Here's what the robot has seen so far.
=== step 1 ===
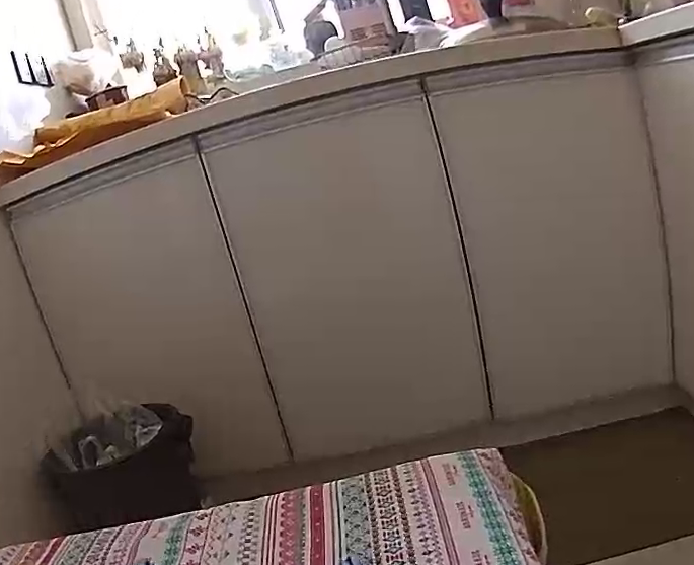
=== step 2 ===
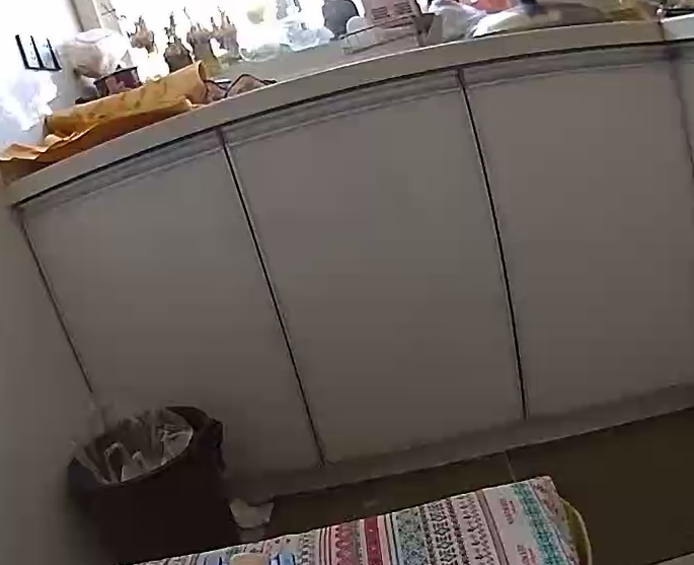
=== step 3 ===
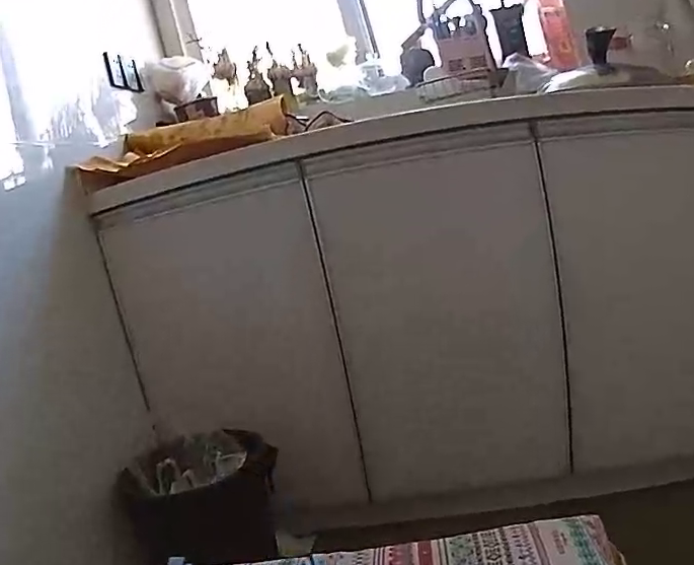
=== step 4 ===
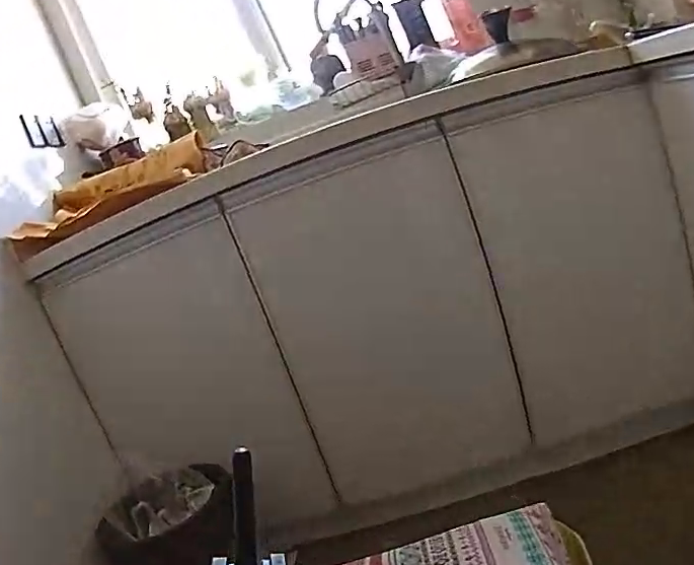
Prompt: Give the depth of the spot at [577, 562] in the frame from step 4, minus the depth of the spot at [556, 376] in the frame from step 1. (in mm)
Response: -499

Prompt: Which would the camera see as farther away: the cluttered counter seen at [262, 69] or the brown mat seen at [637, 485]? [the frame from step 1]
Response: cluttered counter

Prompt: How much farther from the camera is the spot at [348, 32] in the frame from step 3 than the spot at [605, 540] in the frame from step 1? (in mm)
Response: 777

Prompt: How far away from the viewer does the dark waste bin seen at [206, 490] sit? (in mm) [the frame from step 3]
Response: 900

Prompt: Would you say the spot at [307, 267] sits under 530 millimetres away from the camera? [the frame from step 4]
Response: No.

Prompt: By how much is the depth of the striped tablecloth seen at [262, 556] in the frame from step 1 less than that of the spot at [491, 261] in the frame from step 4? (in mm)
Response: 557

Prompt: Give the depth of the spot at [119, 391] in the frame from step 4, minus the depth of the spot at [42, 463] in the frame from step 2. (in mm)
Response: 246

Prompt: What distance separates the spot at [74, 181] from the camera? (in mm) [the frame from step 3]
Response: 1069

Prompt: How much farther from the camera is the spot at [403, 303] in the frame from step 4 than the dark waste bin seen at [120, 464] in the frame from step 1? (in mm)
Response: 204

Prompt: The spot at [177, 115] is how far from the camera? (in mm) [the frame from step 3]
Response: 1605

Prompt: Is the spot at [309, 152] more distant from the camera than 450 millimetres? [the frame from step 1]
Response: Yes.

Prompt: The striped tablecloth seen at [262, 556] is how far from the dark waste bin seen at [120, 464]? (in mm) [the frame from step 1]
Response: 464

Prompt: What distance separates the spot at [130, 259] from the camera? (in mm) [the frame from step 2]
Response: 1055

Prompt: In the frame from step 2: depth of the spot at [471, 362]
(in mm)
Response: 1116

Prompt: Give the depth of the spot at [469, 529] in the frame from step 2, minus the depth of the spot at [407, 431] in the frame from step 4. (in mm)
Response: -595

